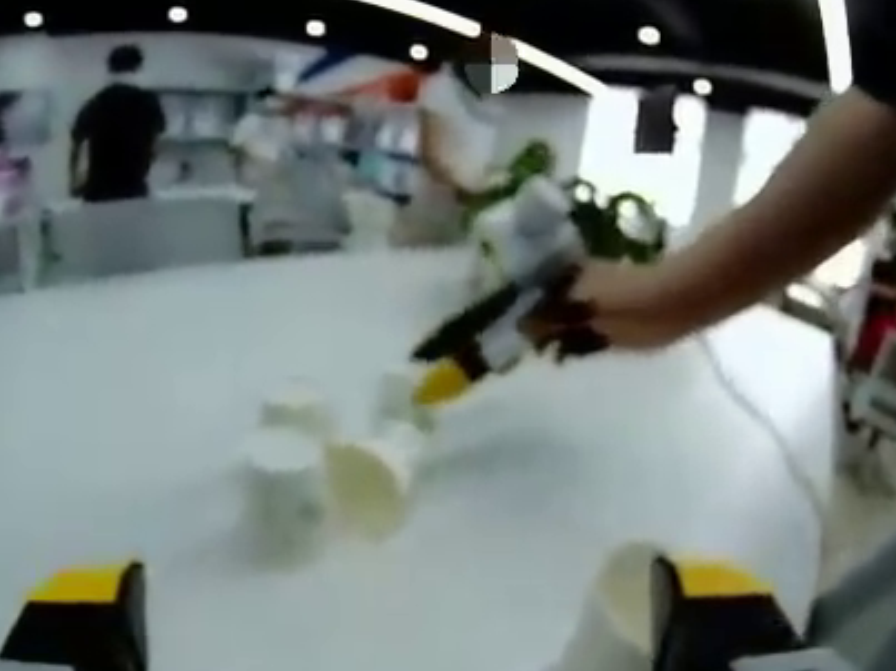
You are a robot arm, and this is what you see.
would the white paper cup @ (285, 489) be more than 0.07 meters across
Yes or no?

no

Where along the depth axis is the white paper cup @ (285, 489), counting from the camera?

27.6 centimeters

